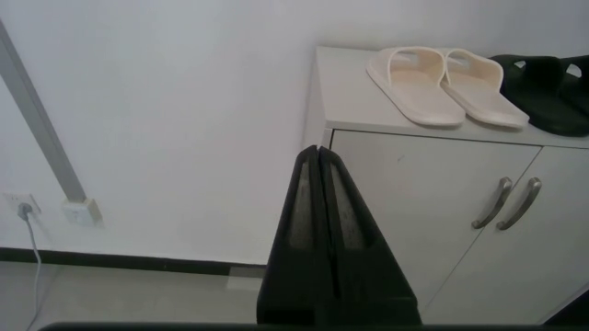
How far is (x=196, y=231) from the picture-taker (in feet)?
2.629

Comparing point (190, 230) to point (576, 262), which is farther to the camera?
point (190, 230)

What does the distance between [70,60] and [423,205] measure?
64.3 cm

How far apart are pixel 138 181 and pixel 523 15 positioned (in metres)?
0.844

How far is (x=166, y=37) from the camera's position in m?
0.521

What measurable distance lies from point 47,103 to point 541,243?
0.903m

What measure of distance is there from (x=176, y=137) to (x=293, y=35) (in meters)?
0.318

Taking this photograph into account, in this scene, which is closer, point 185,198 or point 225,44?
point 225,44

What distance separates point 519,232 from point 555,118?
173mm

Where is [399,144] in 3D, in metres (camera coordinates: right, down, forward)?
(0.118, -0.026, 0.326)

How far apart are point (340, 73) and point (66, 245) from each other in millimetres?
892

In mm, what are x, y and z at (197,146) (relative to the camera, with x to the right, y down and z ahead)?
(-204, -47, 646)

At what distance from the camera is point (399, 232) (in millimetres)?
416

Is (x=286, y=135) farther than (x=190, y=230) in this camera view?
No

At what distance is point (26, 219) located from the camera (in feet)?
2.496

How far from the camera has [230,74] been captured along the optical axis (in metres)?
0.557

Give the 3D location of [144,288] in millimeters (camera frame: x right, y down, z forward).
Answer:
(-425, 348, 860)

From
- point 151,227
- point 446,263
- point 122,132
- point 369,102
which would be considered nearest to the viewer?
point 369,102

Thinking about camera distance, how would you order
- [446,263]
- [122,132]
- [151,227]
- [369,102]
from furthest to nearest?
[151,227]
[122,132]
[446,263]
[369,102]

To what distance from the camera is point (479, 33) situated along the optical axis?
0.530 metres

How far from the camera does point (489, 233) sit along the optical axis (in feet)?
1.386

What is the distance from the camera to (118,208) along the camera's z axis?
75.2 centimetres

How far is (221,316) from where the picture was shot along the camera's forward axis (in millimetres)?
825
